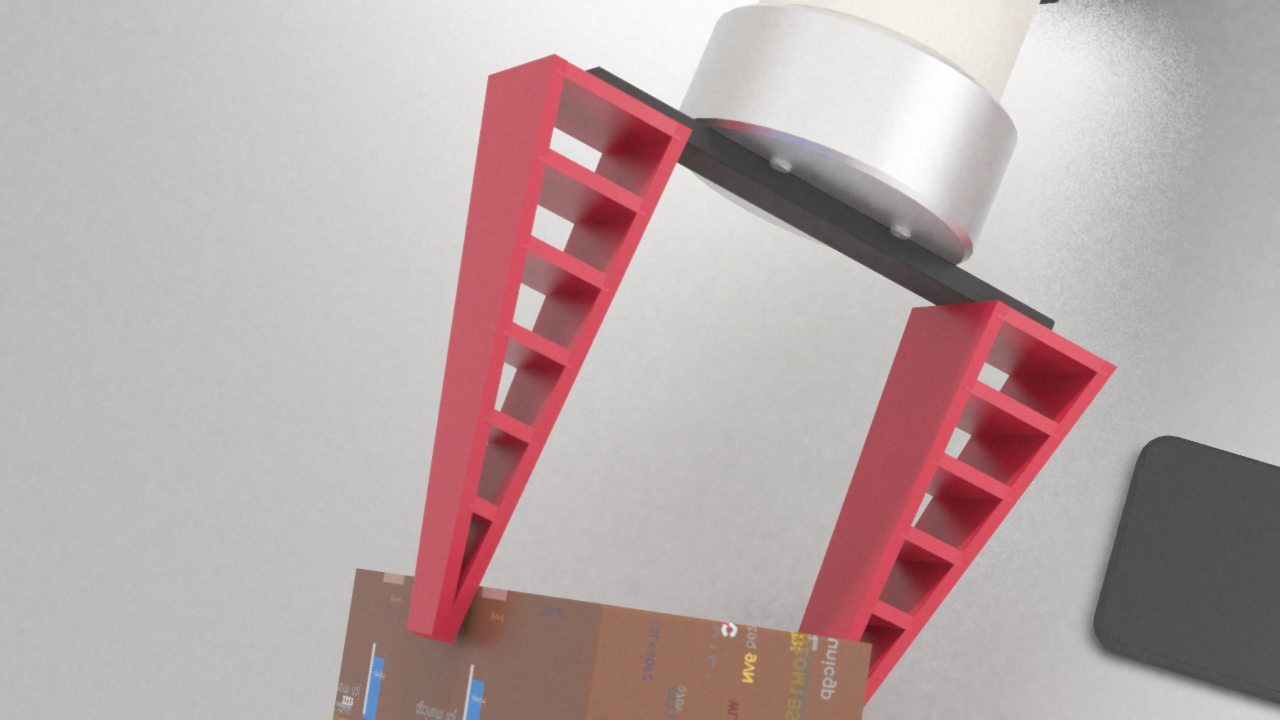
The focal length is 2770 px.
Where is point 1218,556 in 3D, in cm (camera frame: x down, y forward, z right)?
(6.0, 84.6, 17.7)

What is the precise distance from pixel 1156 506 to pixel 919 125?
0.279 meters

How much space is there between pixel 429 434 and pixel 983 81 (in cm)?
29.5

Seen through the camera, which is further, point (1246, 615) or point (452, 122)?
point (452, 122)

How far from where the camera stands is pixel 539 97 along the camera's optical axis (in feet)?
1.957

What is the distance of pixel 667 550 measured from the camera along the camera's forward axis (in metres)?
0.858

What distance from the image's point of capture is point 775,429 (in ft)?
2.855

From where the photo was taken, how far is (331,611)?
853mm

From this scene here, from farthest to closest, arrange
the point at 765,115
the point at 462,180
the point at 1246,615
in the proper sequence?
the point at 462,180
the point at 1246,615
the point at 765,115

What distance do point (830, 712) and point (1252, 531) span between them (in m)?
0.331

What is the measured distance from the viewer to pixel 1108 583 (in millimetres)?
845

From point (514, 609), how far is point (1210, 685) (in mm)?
338

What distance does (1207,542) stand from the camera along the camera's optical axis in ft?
2.781

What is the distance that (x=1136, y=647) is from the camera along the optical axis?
32.98 inches

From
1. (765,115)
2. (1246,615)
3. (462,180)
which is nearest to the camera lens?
(765,115)

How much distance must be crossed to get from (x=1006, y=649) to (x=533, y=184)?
1.028 ft

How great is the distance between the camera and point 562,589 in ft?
2.804

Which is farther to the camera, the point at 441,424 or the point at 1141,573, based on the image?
the point at 1141,573

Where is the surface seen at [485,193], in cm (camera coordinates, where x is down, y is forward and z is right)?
(-3.7, 61.6, -3.4)

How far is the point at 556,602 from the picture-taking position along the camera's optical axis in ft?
1.818

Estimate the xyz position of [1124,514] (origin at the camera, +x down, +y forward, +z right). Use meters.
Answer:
(0.048, 0.852, 0.149)

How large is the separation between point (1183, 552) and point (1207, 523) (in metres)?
0.012
